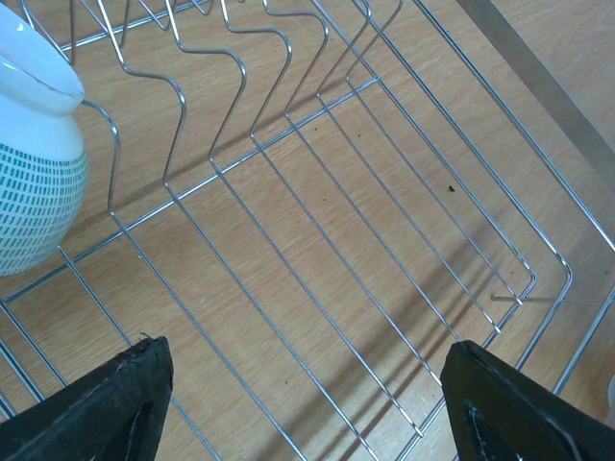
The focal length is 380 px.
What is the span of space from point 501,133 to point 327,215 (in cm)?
20.5

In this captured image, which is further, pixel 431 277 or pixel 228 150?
pixel 431 277

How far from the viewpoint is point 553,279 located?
0.320m

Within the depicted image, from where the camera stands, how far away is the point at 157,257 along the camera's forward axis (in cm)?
22.0

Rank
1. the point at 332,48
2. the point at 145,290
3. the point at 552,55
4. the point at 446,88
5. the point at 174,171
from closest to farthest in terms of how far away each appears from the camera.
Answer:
the point at 145,290, the point at 174,171, the point at 332,48, the point at 446,88, the point at 552,55

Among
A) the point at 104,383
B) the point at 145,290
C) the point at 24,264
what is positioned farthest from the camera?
the point at 145,290

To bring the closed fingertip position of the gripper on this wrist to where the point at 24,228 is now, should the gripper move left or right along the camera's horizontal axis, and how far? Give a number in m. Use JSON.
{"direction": "left", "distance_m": 0.096}

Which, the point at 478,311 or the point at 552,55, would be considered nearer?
the point at 478,311

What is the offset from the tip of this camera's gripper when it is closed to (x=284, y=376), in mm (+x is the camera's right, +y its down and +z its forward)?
(-12, 56, 129)

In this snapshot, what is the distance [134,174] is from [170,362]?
16.4 centimetres

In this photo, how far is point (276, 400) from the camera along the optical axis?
0.720 ft

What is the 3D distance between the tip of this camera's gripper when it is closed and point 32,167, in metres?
0.109

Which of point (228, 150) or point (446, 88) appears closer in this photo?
point (228, 150)

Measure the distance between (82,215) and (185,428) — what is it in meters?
0.132

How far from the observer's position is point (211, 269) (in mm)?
229

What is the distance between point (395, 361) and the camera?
25.0 centimetres

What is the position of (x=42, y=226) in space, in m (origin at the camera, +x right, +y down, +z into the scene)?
(-0.094, -0.001, 0.134)

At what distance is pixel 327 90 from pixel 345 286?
0.155 meters

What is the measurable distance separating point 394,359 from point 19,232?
0.218 metres

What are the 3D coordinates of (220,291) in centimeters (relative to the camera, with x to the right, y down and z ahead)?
(-5.1, 3.9, 22.7)

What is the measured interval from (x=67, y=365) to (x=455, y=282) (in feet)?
0.840

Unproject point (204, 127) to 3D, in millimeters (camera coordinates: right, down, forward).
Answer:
(-68, -68, 254)

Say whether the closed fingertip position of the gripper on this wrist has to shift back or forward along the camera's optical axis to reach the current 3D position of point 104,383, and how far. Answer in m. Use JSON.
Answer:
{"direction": "back", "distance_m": 0.028}

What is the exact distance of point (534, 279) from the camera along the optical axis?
27.9 cm

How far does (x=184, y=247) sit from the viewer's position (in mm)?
227

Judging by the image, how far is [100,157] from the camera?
22.6 cm

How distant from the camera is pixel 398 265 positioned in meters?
0.273
